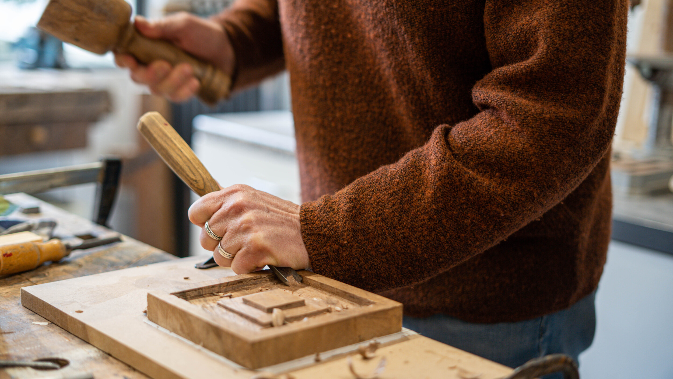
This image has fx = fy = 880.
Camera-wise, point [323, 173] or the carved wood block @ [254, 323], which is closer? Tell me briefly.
the carved wood block @ [254, 323]

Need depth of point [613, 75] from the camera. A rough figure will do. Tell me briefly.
Roughly 0.90 m.

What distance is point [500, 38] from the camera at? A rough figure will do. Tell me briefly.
It's roughly 0.92 m from the lens.

